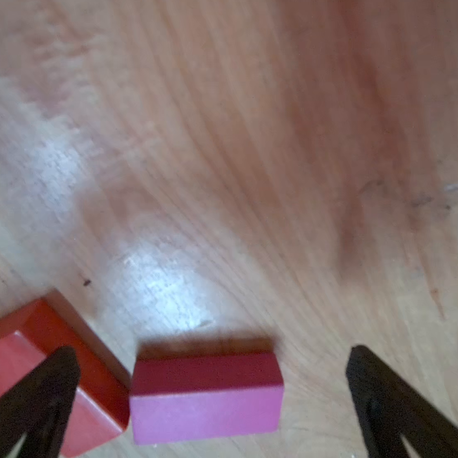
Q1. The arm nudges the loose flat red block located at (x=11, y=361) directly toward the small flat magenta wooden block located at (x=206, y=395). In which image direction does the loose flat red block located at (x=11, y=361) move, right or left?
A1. right

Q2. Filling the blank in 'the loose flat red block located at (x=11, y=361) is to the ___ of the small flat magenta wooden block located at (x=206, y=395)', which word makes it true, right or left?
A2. left

